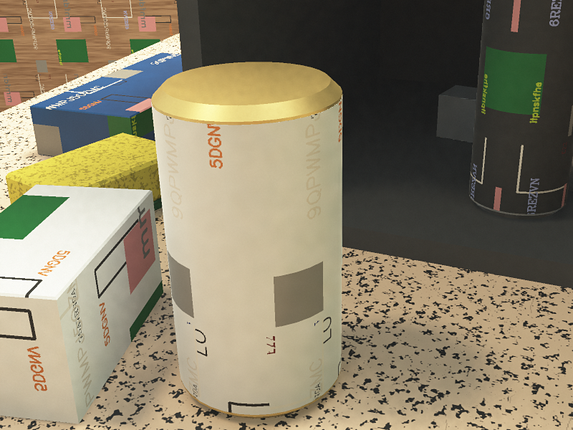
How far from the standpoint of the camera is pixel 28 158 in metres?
0.553

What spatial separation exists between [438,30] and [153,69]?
0.810ft

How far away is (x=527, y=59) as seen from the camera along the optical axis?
0.367 meters

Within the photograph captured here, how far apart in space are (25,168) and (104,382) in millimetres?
187

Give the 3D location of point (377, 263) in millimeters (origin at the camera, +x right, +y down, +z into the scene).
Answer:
(48, 25, 391)

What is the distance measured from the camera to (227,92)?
0.246 meters

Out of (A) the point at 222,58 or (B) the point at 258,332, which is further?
(A) the point at 222,58

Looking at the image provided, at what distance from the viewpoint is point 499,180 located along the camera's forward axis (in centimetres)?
39.8

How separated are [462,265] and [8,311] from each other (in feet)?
0.730

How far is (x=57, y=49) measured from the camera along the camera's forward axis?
3196 millimetres

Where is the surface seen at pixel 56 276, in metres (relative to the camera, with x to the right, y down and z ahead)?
(-0.084, 0.023, 0.272)

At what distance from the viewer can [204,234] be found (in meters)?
0.250

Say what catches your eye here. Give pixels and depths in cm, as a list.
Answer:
- can (253, 232): 24.6 cm

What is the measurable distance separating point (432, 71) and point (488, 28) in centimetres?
28.7

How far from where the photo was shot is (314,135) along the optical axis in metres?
0.241

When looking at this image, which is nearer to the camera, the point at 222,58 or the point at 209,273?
the point at 209,273

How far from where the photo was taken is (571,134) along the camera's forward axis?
38.8 cm

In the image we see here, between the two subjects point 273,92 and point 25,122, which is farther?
point 25,122
